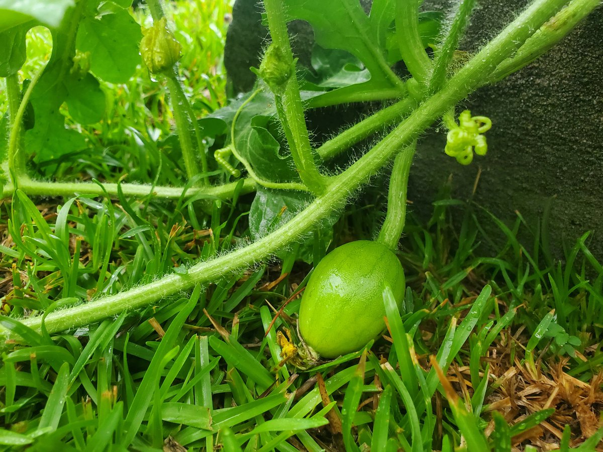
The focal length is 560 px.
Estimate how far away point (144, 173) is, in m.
0.324
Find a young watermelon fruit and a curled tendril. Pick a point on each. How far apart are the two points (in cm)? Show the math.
Young watermelon fruit: at (348, 298), depth ≈ 21.6 cm
Curled tendril: at (467, 137), depth ≈ 21.9 cm
Offset across the image ≈ 7.9 cm
Depth offset = 21.9 − 21.6 = 0.3 cm
Straight-line distance = √(offset across the image² + depth offset²) = √(7.9² + 0.3²) = 7.9 cm
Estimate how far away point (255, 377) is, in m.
0.220
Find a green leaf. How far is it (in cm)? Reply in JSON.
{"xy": [111, 44], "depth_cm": 30.4}
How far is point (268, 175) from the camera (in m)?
0.273
